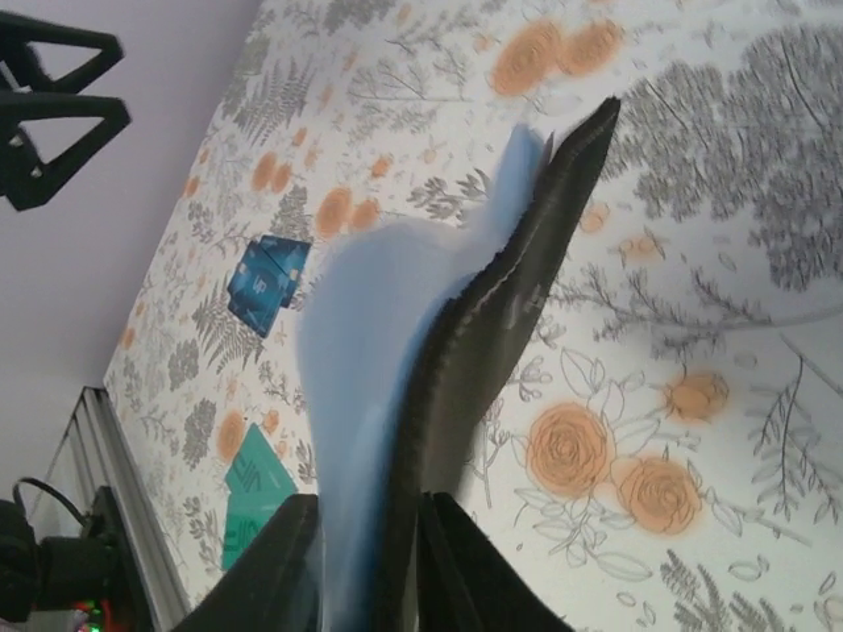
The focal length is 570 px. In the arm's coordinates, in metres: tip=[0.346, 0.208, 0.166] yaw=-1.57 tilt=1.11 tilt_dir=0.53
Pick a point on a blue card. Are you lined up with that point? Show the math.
Blue card: at (287, 250)
Spot straight below the gripper: (710, 553)
Offset right in the picture ≈ -0.264 m
Offset up in the picture ≈ 0.239 m
Picture right, in the arm's axes = (cos(yaw), sin(yaw)) = (cos(-1.57), sin(-1.57)) = (0.001, -1.000)
Picture up, in the arm's axes = (-sin(yaw), cos(yaw)) = (1.000, 0.001)
Move = offset right · picture right + offset up · picture up = -0.264 · (0.001, -1.000) + 0.239 · (1.000, 0.001) = (0.239, 0.264) m
Goal = tip + move = (0.346, 0.208) + (0.239, 0.264) = (0.585, 0.472) m
Distance to move = √(0.239² + 0.264²) = 0.356 m
Lined up (within 0.02 m)? 0.356 ≥ 0.02, so no
